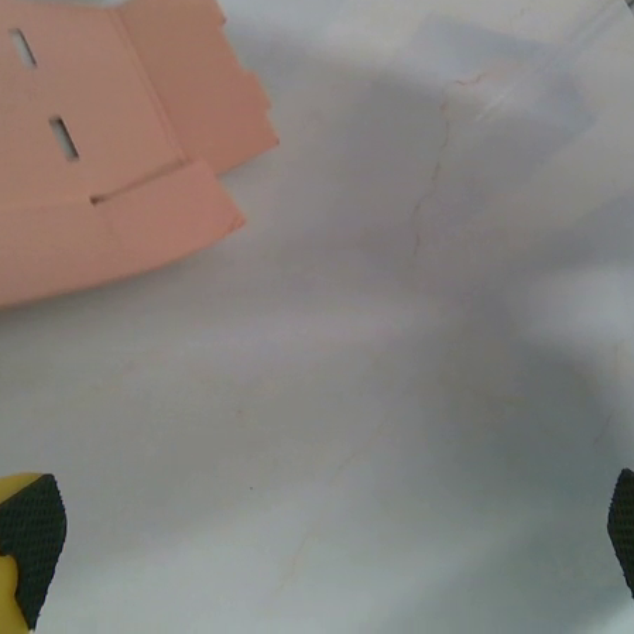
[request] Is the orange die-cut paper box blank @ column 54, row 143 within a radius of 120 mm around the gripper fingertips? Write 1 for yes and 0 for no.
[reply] 0
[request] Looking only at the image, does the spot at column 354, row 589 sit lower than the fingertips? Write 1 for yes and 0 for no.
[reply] 1
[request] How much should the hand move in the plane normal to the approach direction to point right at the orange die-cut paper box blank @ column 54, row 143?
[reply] left by 106 mm, then up by 33 mm
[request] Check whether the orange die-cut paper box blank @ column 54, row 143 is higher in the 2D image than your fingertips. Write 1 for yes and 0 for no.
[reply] 1
